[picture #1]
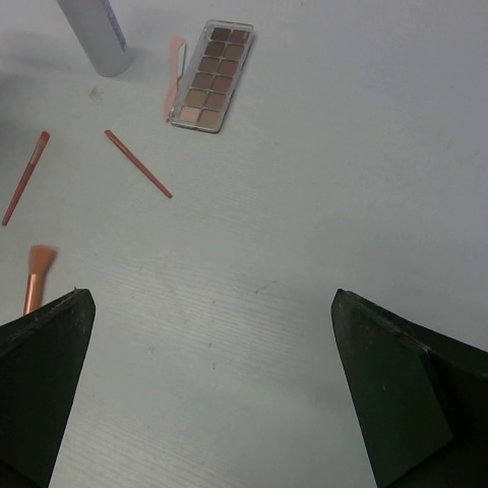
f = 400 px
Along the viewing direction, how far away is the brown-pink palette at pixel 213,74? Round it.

40 centimeters

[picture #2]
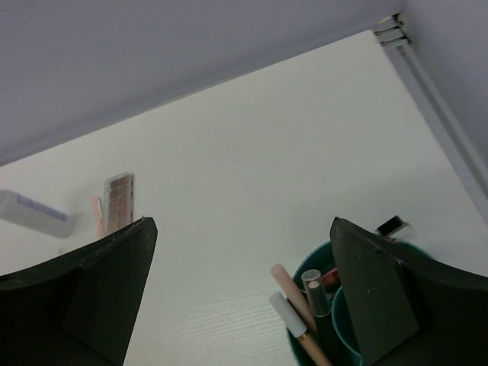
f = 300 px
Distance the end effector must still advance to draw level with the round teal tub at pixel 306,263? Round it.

5 centimeters

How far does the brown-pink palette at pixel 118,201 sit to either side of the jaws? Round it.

Left by 22 centimeters

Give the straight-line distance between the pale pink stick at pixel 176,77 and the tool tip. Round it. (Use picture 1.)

33 centimeters

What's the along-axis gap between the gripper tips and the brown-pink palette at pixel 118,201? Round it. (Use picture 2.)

23 centimeters

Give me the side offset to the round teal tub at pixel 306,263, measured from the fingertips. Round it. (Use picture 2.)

Right by 6 centimeters

